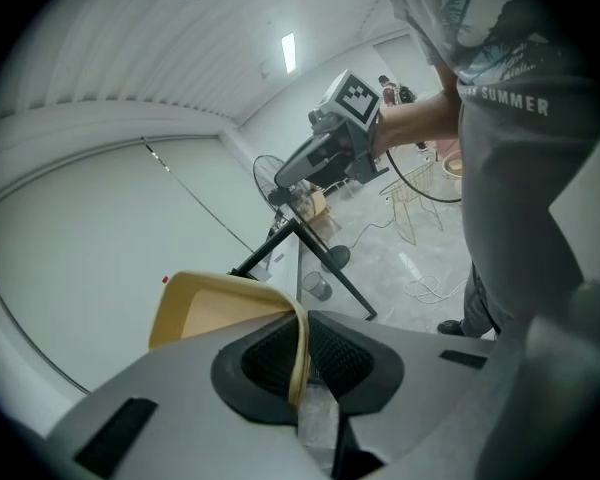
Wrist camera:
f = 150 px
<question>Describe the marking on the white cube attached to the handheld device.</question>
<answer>A black-and-white square marker pattern</answer>
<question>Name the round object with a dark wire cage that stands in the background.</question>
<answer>It is a standing electric fan.</answer>
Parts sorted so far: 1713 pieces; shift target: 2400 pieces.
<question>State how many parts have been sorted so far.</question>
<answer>1713 pieces</answer>
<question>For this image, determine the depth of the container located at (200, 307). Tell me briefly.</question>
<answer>The camera is 6.1 inches from the container located at (200, 307).</answer>
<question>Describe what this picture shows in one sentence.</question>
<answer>A gripper holds a pale yellow container in a bright room, while a person in a grey T-shirt holds another handheld device nearby.</answer>
